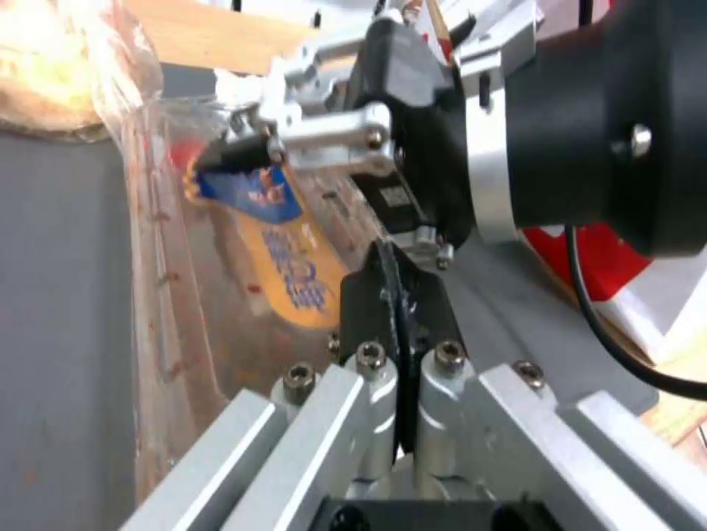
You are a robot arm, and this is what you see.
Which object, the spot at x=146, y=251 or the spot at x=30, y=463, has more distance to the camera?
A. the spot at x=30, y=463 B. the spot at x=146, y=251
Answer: B
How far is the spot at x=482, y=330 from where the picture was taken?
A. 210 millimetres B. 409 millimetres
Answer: A
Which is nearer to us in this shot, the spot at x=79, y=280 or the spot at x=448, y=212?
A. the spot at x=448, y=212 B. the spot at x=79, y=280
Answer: A
